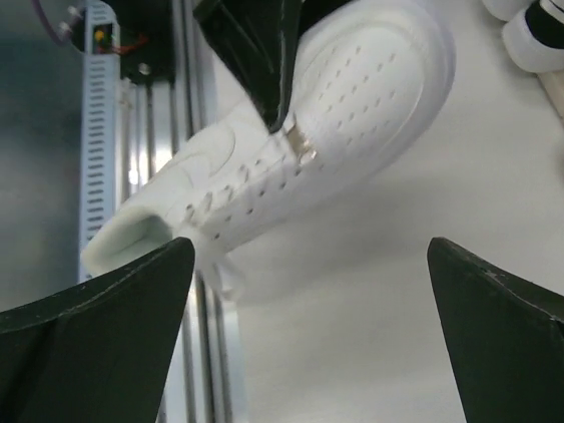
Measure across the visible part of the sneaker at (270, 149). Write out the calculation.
Actual size ≈ 8.4 cm
Edges: (233, 109), (319, 203)
Size in the image = sqrt((319 - 233)^2 + (203 - 109)^2) = 127 px
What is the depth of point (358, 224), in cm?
45.2
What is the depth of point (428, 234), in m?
0.45
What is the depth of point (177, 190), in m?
0.25
